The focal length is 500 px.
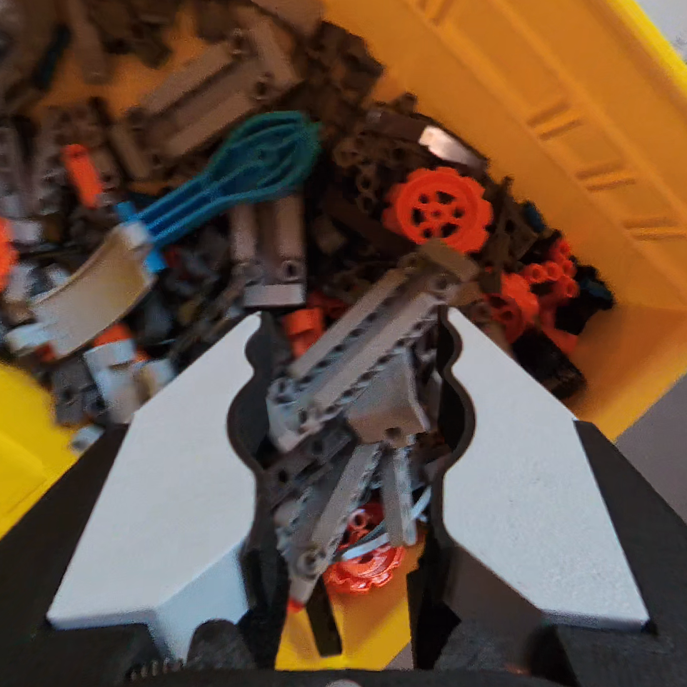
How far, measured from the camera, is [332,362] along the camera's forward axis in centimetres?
17.5

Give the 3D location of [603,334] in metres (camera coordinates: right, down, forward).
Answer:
(0.109, -0.003, 0.208)

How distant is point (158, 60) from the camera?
189mm

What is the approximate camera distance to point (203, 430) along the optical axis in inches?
3.60

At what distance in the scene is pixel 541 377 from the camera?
191 mm

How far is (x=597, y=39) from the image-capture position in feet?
0.38

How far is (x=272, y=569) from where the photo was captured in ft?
0.27

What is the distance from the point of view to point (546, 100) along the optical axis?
0.14 metres

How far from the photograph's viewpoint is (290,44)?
7.61 inches

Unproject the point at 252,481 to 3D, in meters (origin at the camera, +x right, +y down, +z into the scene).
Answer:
(-0.014, 0.022, 0.080)

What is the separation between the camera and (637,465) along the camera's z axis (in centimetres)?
24.6

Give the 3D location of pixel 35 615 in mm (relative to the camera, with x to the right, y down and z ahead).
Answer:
(-38, 34, 63)
